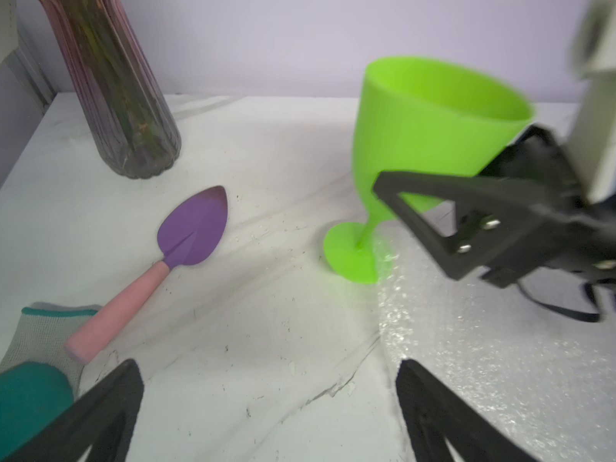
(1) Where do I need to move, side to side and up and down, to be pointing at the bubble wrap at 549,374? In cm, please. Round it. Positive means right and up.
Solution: (27, -15)
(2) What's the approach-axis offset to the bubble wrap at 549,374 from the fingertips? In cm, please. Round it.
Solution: 11
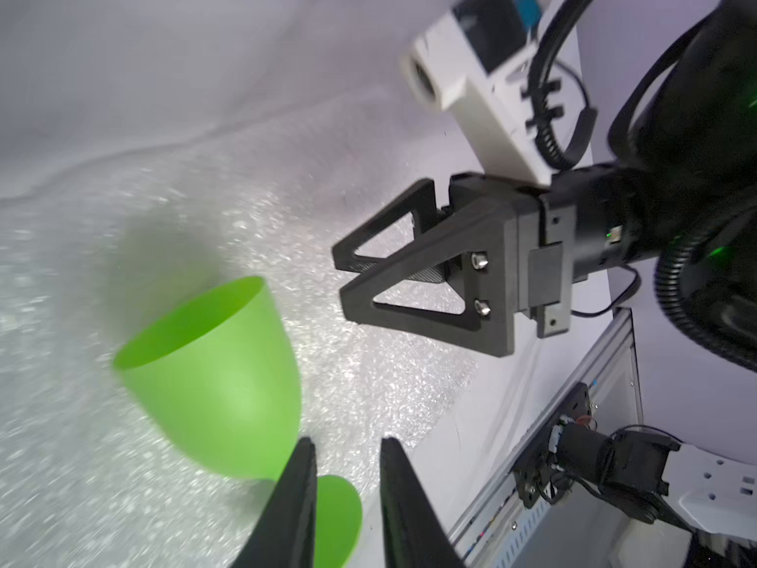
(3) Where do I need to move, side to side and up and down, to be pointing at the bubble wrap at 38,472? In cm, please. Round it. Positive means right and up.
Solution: (-17, -9)
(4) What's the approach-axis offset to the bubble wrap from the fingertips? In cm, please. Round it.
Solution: 5
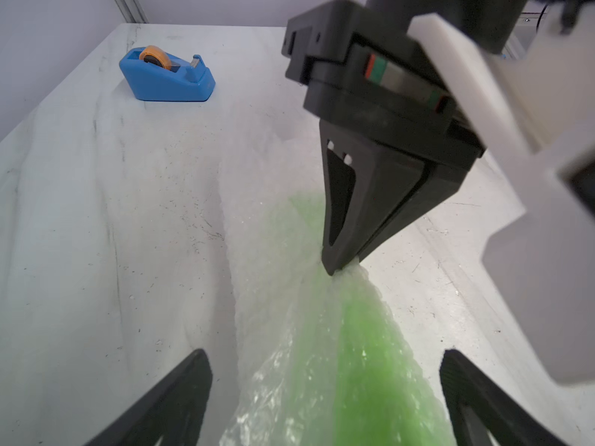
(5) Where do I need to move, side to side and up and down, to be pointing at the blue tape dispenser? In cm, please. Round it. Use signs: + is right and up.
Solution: (-24, 10)
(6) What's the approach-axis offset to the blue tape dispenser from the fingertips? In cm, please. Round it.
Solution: 35
